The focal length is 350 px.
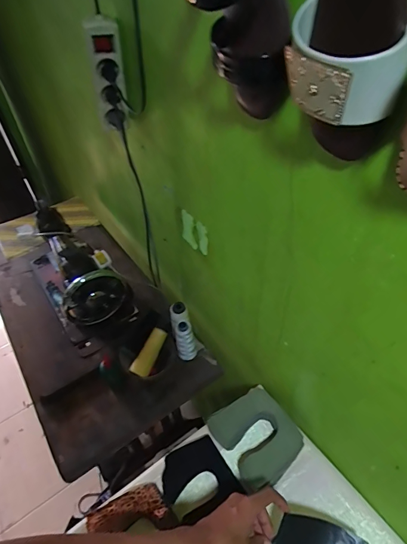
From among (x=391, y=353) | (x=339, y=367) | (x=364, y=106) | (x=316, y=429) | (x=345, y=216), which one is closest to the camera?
(x=364, y=106)

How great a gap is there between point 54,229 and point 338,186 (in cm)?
73.9

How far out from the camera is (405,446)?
0.464 metres

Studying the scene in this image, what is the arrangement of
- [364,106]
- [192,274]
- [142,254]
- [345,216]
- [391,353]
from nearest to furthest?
1. [364,106]
2. [345,216]
3. [391,353]
4. [192,274]
5. [142,254]

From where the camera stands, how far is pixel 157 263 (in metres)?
0.951

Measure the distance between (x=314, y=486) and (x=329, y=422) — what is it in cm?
13.9

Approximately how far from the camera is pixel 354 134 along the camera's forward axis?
0.278 metres

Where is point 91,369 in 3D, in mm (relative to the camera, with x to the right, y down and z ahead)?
(-255, 221, 795)

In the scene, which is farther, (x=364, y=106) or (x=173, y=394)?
(x=173, y=394)

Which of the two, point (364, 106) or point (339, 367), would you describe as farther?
point (339, 367)

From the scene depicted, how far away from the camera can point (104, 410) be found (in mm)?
757

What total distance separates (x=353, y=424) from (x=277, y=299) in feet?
0.732

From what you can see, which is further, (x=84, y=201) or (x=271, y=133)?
(x=84, y=201)

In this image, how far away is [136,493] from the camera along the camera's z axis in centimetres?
60.8

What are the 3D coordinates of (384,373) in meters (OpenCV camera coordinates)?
(0.222, 0.125, 0.430)

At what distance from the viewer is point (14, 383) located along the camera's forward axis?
161.0 cm

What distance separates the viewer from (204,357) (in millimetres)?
836

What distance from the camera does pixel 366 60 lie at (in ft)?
0.722

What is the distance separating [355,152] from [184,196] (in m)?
0.413

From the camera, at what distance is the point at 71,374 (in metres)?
0.796

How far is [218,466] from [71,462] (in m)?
0.292

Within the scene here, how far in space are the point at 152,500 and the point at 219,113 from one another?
24.70 inches

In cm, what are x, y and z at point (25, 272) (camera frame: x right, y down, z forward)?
(-51.9, 0.3, 101.8)
